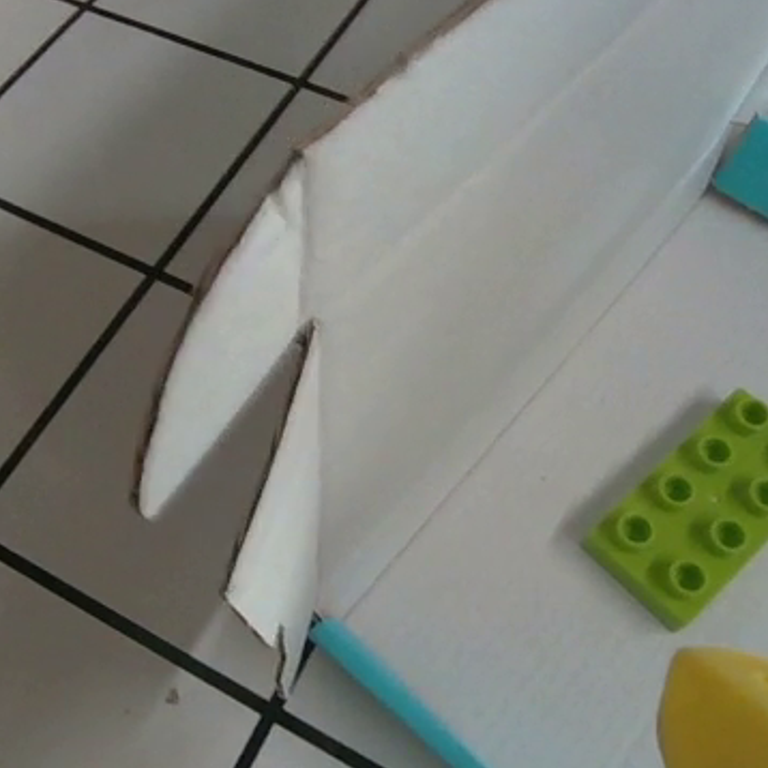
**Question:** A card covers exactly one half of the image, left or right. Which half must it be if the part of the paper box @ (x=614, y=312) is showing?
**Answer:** left

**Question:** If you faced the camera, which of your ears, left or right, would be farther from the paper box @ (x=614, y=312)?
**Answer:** right

